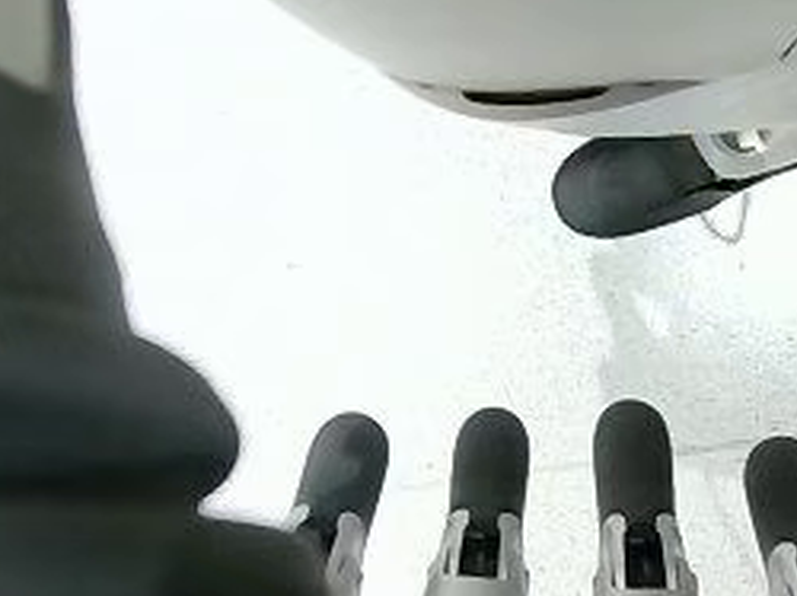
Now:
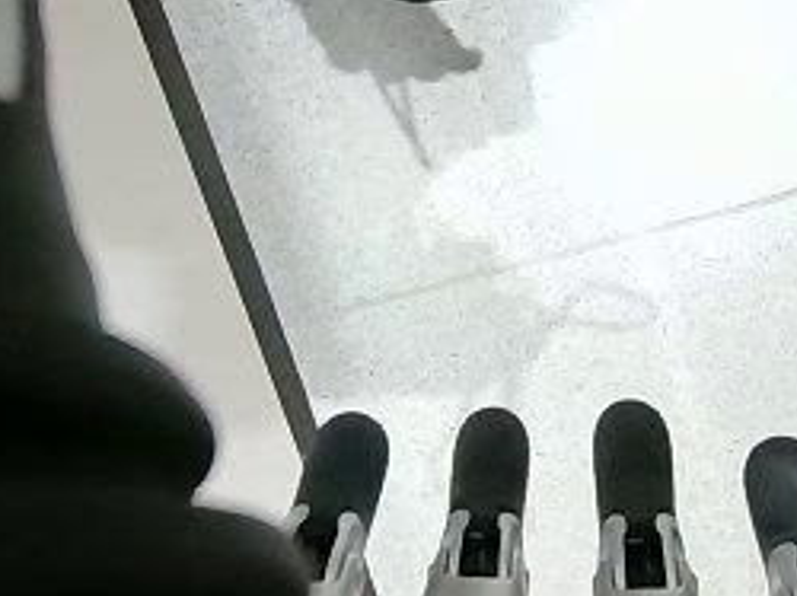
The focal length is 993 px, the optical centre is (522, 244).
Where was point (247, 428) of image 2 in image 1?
out of view
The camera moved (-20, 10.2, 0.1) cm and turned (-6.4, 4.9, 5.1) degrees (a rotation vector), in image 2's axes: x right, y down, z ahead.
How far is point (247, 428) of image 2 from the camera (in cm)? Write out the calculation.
Match in image 1: out of view, so can't triangulate
Depth ≈ 50.8 cm
